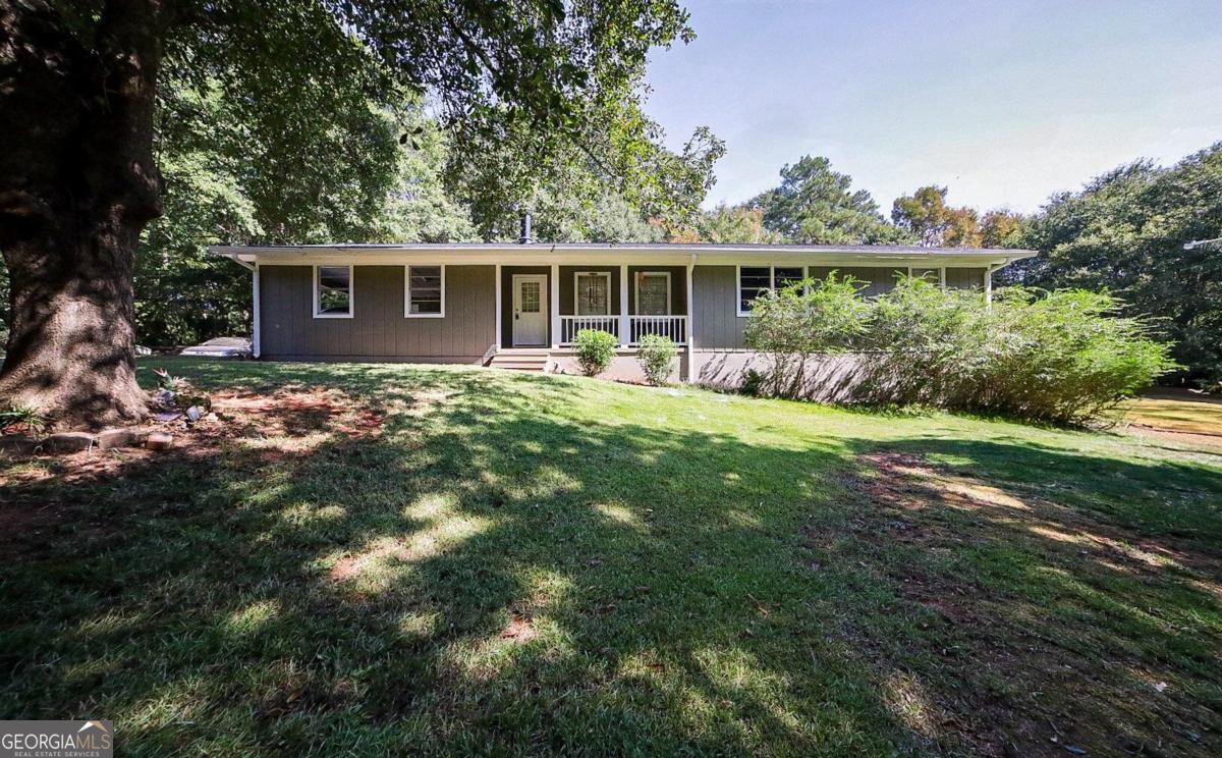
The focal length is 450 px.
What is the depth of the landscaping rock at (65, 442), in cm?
287.7
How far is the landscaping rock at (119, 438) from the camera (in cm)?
303.3
